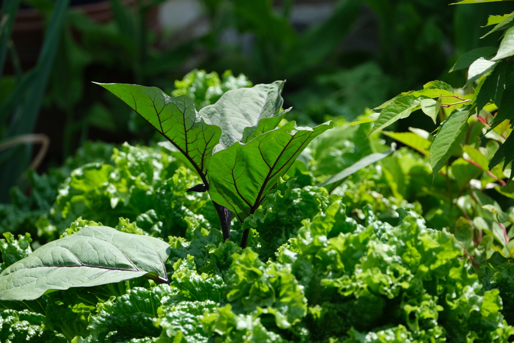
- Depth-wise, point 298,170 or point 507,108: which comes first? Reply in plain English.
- Point 507,108 is closer to the camera.
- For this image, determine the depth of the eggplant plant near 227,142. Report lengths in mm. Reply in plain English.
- Roughly 907 millimeters.
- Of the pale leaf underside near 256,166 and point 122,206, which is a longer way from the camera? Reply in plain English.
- Point 122,206, I'd say.
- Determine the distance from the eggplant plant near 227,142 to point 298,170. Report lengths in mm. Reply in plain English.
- Roughly 150 millimeters.
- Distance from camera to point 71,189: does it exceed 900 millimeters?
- yes
